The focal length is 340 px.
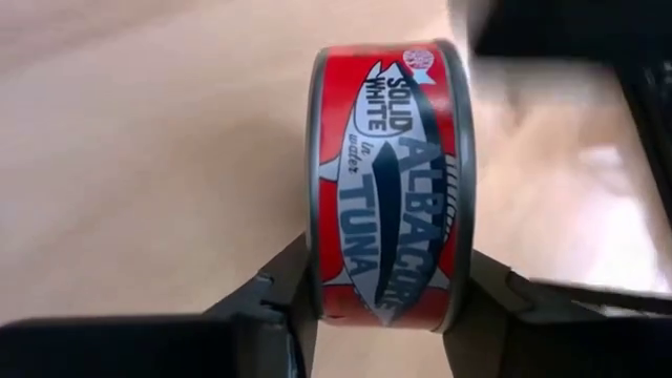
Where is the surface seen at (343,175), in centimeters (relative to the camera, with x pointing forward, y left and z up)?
(7.1, -0.2, 0.3)

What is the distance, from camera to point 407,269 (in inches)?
2.89

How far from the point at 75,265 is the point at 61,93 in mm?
52

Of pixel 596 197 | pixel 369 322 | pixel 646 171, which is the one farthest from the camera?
pixel 646 171

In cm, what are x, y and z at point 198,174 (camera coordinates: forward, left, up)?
(12.2, 4.8, 0.5)

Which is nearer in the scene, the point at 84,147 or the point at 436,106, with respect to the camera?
the point at 436,106

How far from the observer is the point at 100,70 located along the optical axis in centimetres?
10.8

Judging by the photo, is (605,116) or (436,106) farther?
(605,116)

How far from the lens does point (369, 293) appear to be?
3.04 inches

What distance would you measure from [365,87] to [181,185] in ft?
0.254

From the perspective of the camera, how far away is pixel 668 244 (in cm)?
41.4

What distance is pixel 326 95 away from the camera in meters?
0.075

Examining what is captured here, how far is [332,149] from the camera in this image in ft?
0.235

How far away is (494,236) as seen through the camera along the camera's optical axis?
218 millimetres

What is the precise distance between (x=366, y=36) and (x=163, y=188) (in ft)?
0.397

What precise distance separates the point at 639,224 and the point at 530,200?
22.8 cm

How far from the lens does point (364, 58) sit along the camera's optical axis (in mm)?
80

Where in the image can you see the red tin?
(387, 184)
